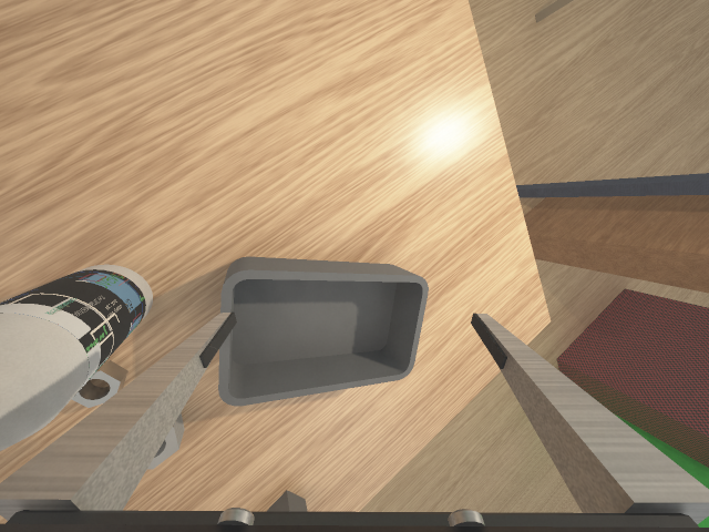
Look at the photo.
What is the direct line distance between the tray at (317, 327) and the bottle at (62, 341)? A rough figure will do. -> About 17 centimeters
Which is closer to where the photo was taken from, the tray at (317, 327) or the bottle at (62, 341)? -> The bottle
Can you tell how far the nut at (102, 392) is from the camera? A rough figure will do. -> About 19 centimeters
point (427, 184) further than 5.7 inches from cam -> Yes
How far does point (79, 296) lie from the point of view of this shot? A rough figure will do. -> About 13 centimeters
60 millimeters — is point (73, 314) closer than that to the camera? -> No
